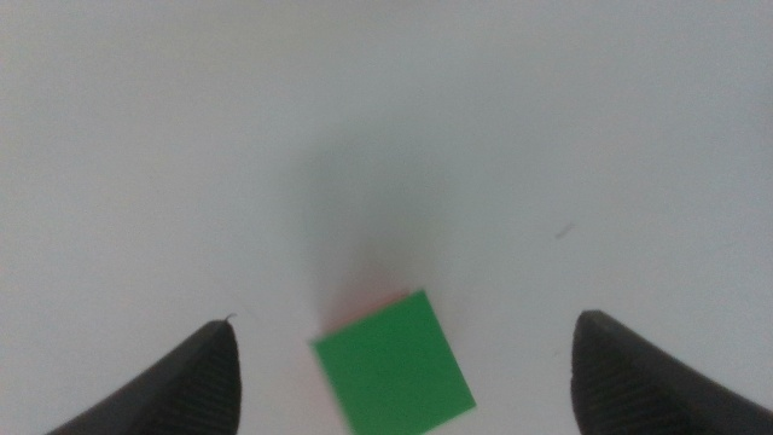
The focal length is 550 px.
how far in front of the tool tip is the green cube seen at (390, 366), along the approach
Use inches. 2.8
